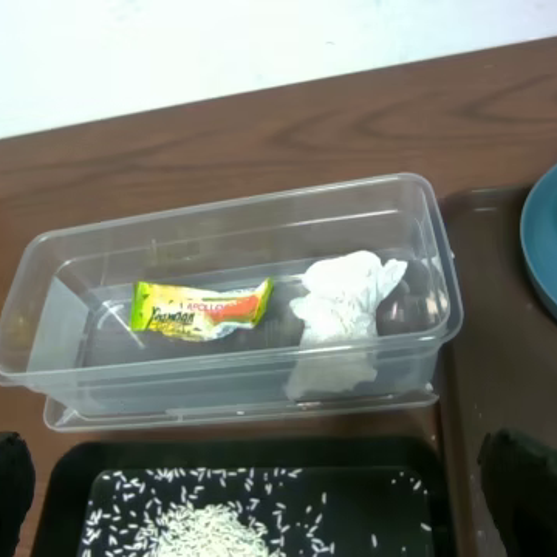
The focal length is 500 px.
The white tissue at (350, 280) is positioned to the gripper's right.
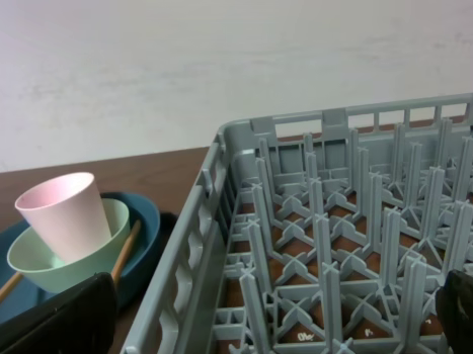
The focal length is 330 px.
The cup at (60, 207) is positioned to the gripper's left.
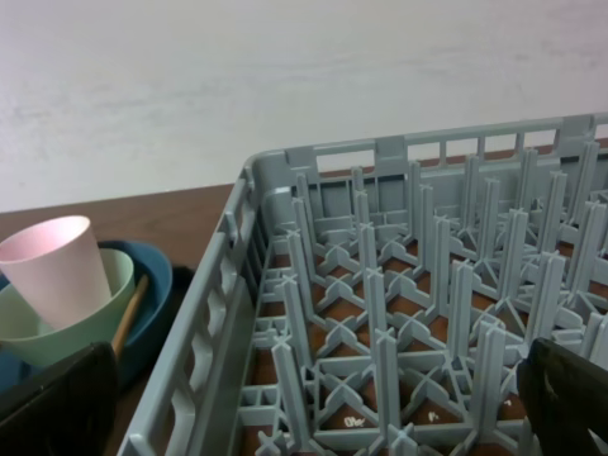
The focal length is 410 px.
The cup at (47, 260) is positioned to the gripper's left.
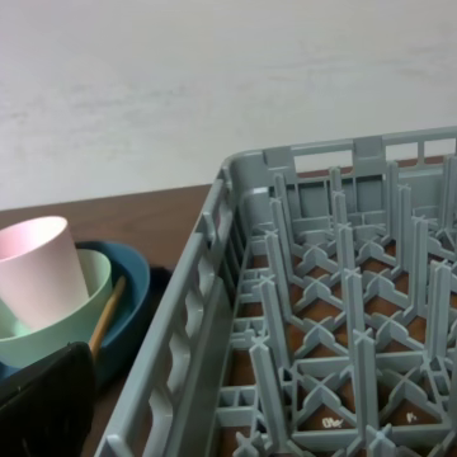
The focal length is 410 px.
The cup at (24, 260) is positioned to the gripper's left.
